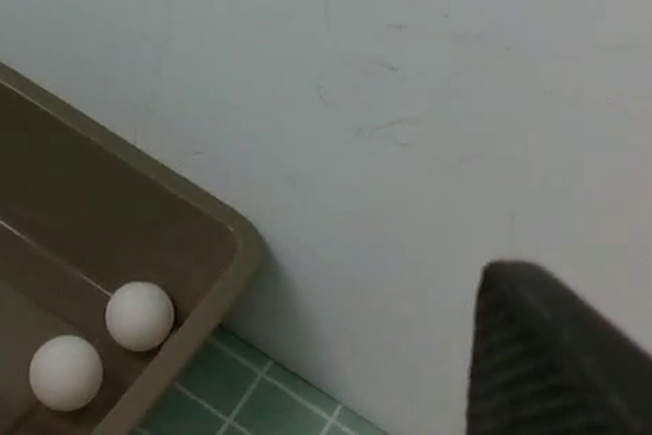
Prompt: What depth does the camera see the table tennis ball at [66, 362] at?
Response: 0.681 m

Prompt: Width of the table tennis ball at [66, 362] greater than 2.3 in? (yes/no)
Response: no

